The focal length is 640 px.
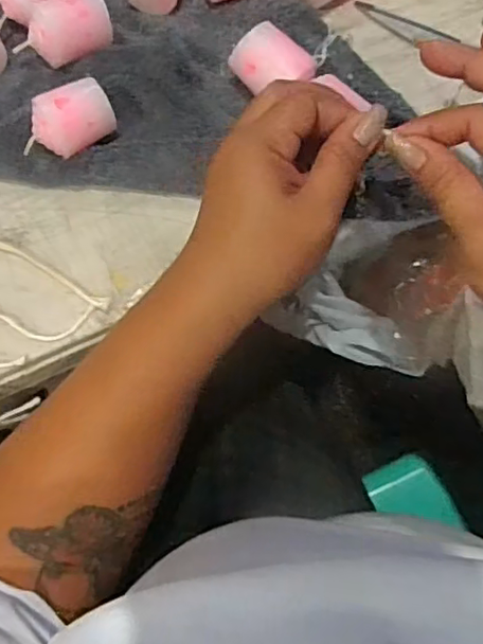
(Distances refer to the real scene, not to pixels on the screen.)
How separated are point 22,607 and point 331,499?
26.6 cm

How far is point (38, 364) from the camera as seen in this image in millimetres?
344

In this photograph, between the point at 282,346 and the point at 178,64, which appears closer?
the point at 178,64

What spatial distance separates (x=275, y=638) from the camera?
0.681ft

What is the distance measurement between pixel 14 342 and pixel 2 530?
0.315ft

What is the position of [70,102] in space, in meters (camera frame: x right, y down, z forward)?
(-0.094, -0.120, 0.332)

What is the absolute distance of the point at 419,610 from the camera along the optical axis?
226mm

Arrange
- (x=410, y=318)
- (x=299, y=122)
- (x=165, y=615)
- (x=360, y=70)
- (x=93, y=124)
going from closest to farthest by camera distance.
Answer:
(x=165, y=615)
(x=299, y=122)
(x=93, y=124)
(x=360, y=70)
(x=410, y=318)

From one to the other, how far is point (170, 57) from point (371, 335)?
0.783 ft

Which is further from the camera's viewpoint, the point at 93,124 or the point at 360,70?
the point at 360,70

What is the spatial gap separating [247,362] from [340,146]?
255 millimetres

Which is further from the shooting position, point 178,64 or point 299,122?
point 178,64

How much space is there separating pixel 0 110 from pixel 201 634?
30.0 centimetres

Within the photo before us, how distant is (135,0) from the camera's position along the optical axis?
381 mm

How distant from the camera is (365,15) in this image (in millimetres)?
392

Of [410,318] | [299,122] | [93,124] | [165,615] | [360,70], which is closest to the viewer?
[165,615]

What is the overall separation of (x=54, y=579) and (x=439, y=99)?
0.326m

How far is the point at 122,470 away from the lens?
29.1 cm

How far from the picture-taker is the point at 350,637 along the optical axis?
212mm

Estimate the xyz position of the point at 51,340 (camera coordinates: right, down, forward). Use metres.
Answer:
(-0.103, 0.010, 0.340)

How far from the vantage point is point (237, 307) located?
279 mm

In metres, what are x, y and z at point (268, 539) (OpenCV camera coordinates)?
(0.010, 0.088, 0.272)

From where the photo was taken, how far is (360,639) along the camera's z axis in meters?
0.213
